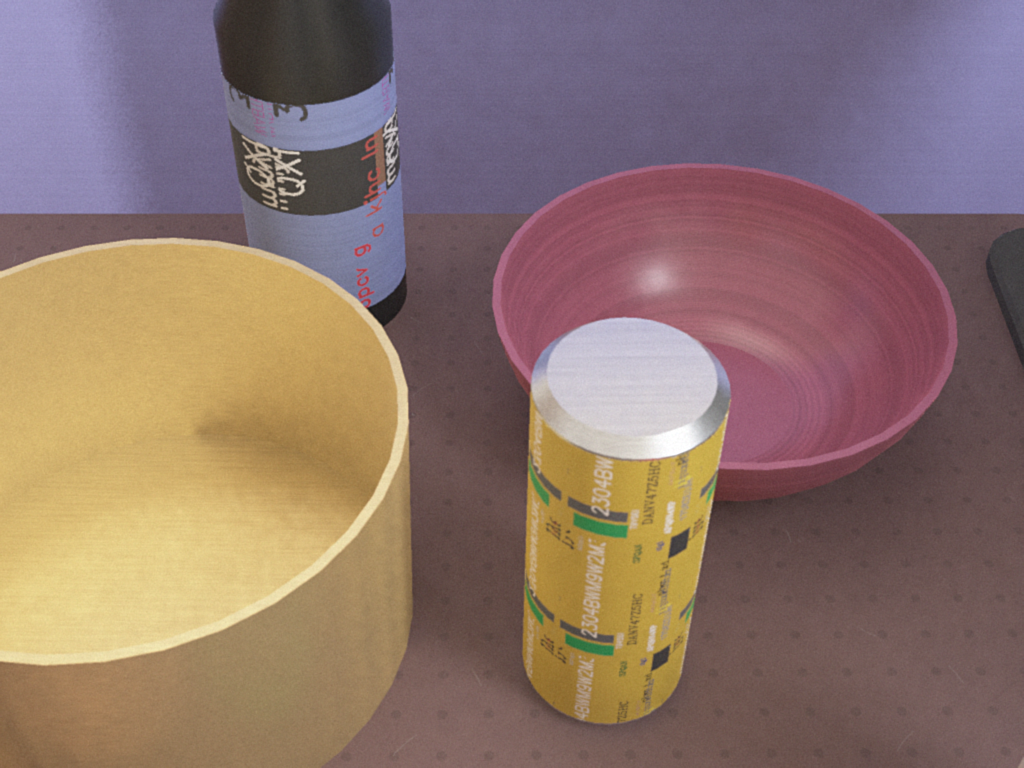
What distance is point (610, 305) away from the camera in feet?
1.813

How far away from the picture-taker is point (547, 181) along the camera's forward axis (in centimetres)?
86.5

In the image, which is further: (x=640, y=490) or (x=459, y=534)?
(x=459, y=534)

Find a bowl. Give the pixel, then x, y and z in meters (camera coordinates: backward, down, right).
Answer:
[756, 295], at (-0.558, -0.037, 0.102)

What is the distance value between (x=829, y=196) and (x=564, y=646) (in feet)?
0.769

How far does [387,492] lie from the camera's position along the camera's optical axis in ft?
1.230

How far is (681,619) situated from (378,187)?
0.212 metres

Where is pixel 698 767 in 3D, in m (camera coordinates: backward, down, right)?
(-0.419, 0.120, 0.059)

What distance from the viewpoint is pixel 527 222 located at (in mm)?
522

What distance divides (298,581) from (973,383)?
0.315m

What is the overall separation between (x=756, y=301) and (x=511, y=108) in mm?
318

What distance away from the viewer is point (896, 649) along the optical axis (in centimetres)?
45.1

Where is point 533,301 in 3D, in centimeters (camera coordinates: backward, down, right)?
(-52.5, -3.2, 0.8)

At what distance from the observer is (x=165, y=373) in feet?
1.607

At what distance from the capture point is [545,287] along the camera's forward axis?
0.532 meters

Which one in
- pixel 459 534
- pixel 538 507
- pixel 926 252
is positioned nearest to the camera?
pixel 538 507

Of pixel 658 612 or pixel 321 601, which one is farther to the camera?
pixel 658 612

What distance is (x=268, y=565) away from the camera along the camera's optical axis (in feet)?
1.535
